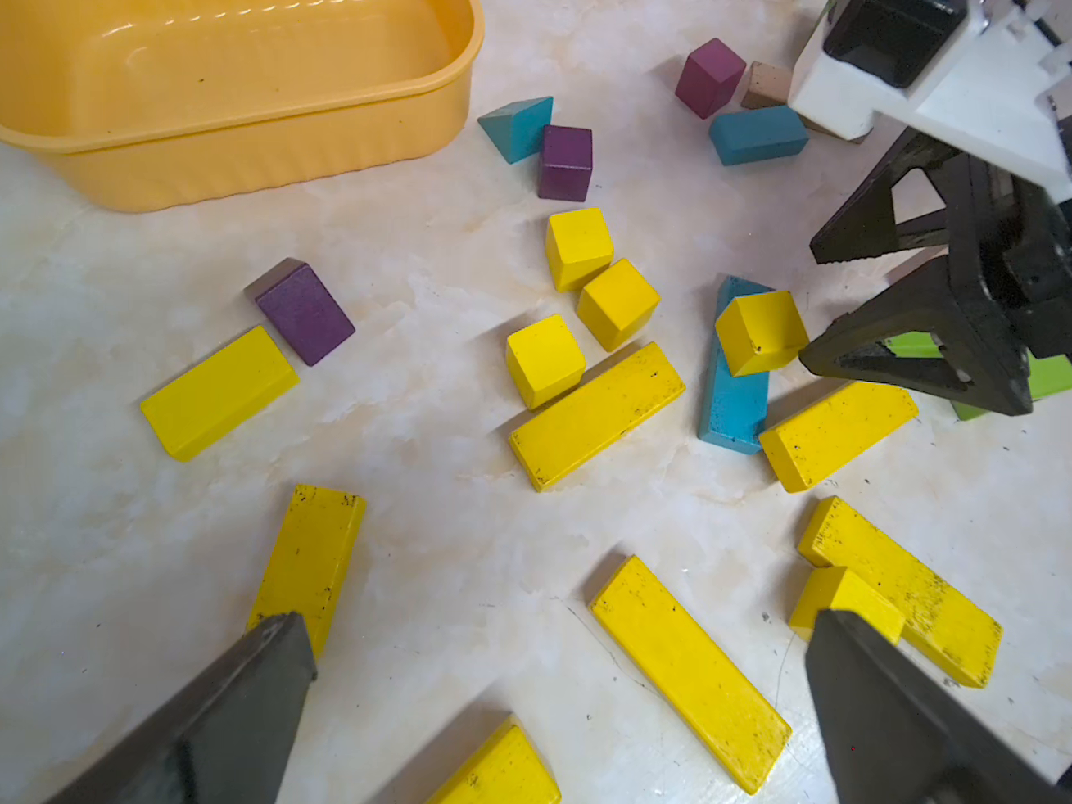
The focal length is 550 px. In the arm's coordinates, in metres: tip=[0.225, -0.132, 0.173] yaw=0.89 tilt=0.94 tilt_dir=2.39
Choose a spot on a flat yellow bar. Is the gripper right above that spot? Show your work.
Flat yellow bar: at (689, 670)
Going straight down, the gripper lands at: (520, 636)
Gap right in the image ≈ 0.071 m
Gap up in the image ≈ -0.012 m
Image right, in the arm's axes = (cos(yaw), sin(yaw)) = (cos(0.89), sin(0.89)) = (0.629, 0.777)
Image up, in the arm's axes = (-sin(yaw), cos(yaw)) = (-0.777, 0.629)
Move = gap right × image right + gap up × image up = 0.071 × (0.629, 0.777) + (-0.012) × (-0.777, 0.629) = (0.054, 0.048) m
New position = tip + move = (0.225, -0.132) + (0.054, 0.048) = (0.279, -0.084) m
Distance to move = √(0.054² + 0.048²) = 0.072 m
Lined up (within 0.02 m)? 0.072 ≥ 0.02, so no
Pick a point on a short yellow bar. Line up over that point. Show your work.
Short yellow bar: at (486, 794)
Going straight down, the gripper lands at: (520, 636)
Gap right in the image ≈ -0.012 m
Gap up in the image ≈ -0.047 m
Image right, in the arm's axes = (cos(yaw), sin(yaw)) = (cos(0.89), sin(0.89)) = (0.629, 0.777)
Image up, in the arm's axes = (-sin(yaw), cos(yaw)) = (-0.777, 0.629)
Move = gap right × image right + gap up × image up = -0.012 × (0.629, 0.777) + (-0.047) × (-0.777, 0.629) = (0.029, -0.039) m
New position = tip + move = (0.225, -0.132) + (0.029, -0.039) = (0.254, -0.171) m
Distance to move = √(0.029² + (-0.039)²) = 0.049 m
Lined up before moving (within 0.02 m)? 0.049 ≥ 0.02, so no
